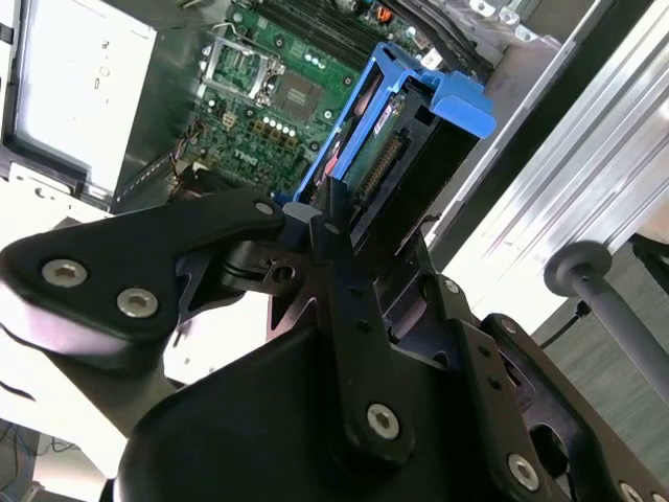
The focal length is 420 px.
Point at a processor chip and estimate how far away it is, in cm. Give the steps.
Pixel: (298, 96)
Opposite edges: (279, 87), (316, 106)
Apparent span = sqrt((316 - 279)^2 + (106 - 87)^2) = 42 px
Physical span: about 4.1 cm
Distance = focal length * physical span / apparent span = 420 * 4.1 / 42 = 41.0 cm
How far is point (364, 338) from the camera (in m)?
0.080
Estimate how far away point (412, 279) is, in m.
0.131
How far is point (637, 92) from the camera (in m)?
0.419
